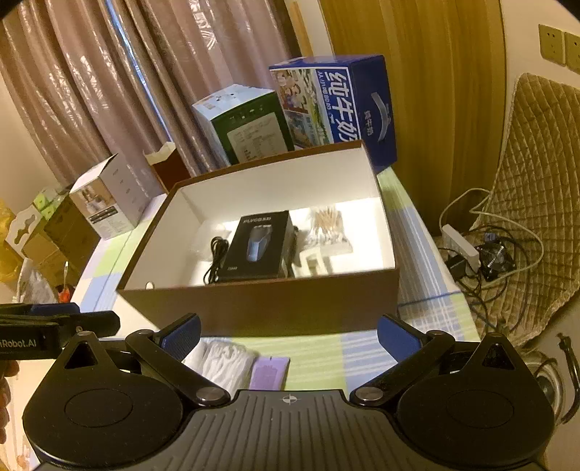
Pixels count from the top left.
Relative to the spot at (498, 209), the spot at (99, 116) is further back by 52.7 cm.
In the depth comparison of the spot at (213, 380) and the spot at (249, 44), the closer one is the spot at (213, 380).
Looking through the camera, the spot at (357, 83) is about 37.1 cm away.
Looking through the camera, the spot at (222, 93) is about 55.1 cm away.
The z-distance from the camera to the spot at (222, 33) is 96.6 cm.
